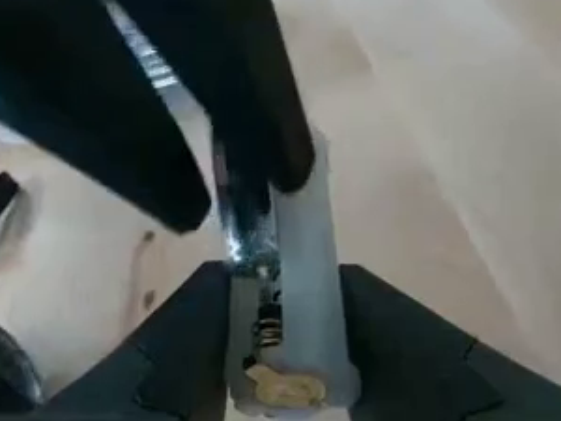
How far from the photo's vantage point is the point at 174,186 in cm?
10.6

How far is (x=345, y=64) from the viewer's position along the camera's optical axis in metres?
0.206

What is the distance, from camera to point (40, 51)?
95mm

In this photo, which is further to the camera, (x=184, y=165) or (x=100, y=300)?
(x=100, y=300)

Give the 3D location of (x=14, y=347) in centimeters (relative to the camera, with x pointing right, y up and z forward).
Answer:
(-7.2, -3.7, 15.8)

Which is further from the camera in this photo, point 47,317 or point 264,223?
point 47,317

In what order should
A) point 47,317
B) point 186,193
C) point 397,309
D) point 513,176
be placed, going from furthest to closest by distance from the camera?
point 47,317, point 513,176, point 186,193, point 397,309

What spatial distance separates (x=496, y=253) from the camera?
0.137 meters

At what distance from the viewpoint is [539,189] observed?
0.143 m

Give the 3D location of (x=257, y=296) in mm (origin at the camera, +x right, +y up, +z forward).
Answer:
(-4, -13, 94)

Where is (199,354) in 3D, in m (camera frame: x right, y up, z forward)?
(-0.010, -0.017, 0.072)

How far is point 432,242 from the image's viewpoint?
0.476 ft

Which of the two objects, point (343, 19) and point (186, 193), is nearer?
point (186, 193)

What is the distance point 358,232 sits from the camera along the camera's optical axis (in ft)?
0.510

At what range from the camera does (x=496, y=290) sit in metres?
0.131

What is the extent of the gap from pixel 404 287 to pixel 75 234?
0.387 feet

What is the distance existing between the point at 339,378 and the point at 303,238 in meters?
0.022

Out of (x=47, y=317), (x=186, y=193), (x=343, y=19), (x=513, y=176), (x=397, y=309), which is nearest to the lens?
(x=397, y=309)

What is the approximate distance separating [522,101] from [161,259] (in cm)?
10.9

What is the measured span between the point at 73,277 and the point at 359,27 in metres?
0.131

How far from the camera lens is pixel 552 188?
0.466 ft

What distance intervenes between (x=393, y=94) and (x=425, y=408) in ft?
0.415
